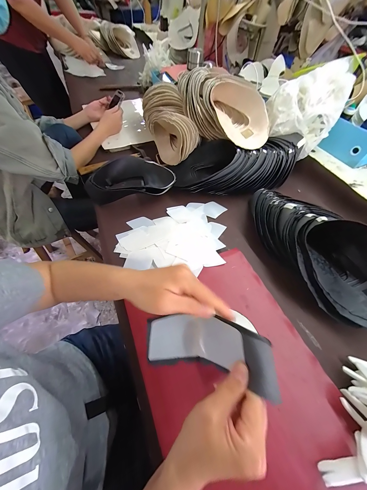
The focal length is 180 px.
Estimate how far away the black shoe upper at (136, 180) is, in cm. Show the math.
Endpoints: (85, 187), (173, 172)
Actual size ≈ 27.3 cm
Size in the image = √((173 - 85)² + (187 - 172)²) = 89 px
Depth = focal length × actual size / size in the image = 180 × 27.3 / 89 = 55.2 cm
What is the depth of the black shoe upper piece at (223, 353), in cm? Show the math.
Endpoints: (147, 327), (275, 369)
Actual size ≈ 16.6 cm
Size in the image = √((275 - 147)² + (369 - 327)²) = 135 px
Depth = focal length × actual size / size in the image = 180 × 16.6 / 135 = 22.1 cm
